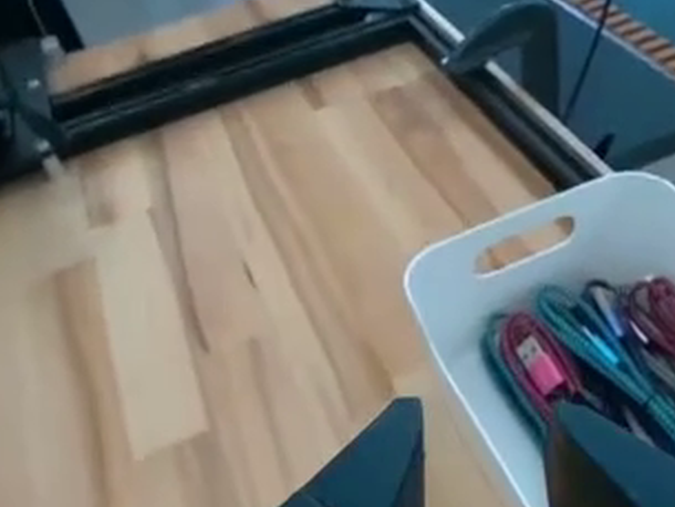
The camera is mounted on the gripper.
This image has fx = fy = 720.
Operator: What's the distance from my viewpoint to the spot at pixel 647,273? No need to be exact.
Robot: 35 centimetres
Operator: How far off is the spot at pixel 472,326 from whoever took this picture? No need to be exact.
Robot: 36 centimetres
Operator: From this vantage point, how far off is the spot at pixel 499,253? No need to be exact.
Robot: 41 centimetres
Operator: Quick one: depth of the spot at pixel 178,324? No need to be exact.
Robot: 44 centimetres
